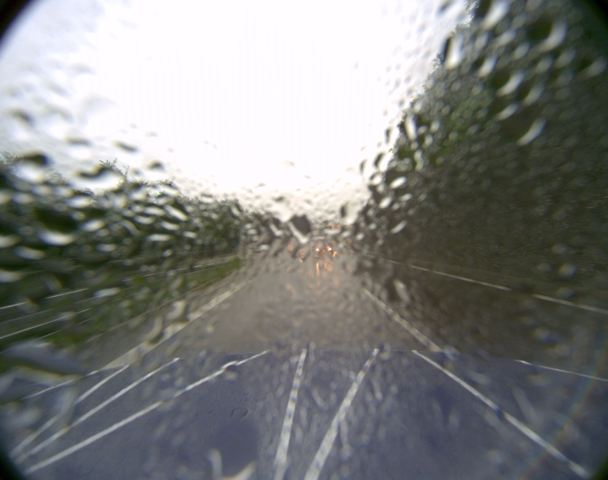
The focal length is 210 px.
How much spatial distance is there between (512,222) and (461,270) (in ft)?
9.17

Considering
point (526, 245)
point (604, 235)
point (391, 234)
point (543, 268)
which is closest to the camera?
point (604, 235)

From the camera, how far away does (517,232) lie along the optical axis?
7.68 meters

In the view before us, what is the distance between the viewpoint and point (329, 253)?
21.8 metres

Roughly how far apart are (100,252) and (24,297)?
10.5 m

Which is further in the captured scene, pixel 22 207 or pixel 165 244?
pixel 165 244

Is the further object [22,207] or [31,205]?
[31,205]

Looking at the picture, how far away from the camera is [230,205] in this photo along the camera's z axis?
59.9m

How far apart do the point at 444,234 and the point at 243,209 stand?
60.9 meters

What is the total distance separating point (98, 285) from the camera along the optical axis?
34.8 feet

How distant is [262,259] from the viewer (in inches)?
789

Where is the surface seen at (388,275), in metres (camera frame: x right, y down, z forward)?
(3.83, 1.54, 9.85)

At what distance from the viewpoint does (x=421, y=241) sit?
1420 cm

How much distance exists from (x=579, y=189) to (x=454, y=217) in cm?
538

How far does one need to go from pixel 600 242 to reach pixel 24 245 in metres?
23.2

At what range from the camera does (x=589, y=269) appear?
5.53 m

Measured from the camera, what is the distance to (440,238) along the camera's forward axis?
12294 millimetres

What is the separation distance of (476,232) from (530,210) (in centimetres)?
223

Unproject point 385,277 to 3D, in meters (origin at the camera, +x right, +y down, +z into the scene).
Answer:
(3.46, 1.51, 9.22)

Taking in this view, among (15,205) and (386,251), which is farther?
(386,251)

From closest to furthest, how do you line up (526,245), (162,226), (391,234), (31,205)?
(526,245) < (31,205) < (391,234) < (162,226)

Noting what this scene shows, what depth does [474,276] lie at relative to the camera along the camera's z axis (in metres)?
8.79

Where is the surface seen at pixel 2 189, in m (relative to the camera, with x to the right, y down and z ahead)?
(-14.58, -2.57, 10.30)
